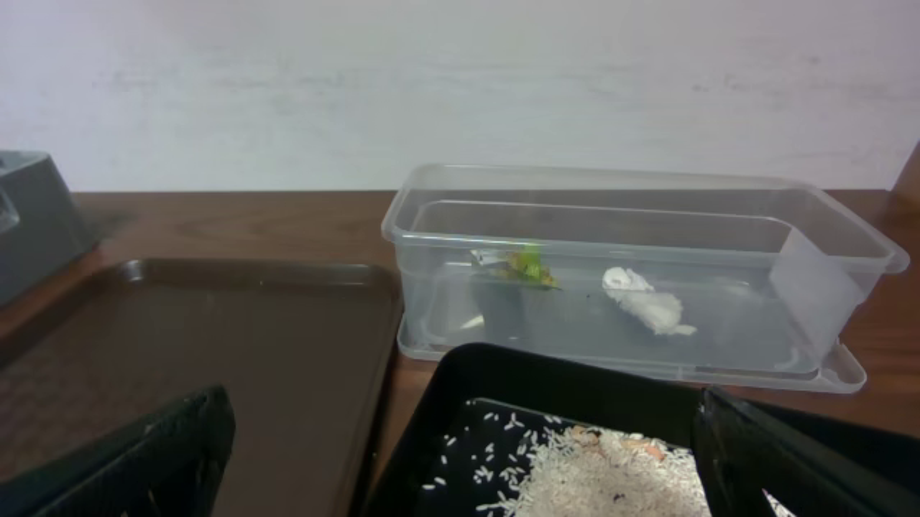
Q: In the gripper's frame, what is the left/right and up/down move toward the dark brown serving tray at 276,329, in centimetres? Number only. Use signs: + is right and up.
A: [-14.5, -13.7]
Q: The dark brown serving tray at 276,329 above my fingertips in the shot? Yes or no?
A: yes
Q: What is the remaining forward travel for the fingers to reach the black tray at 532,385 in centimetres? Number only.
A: 16.3
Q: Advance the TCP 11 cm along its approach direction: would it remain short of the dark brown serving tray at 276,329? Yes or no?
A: yes
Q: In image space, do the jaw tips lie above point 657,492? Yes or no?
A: yes
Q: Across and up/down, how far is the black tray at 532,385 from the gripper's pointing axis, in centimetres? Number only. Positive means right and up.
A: [4.8, -12.6]
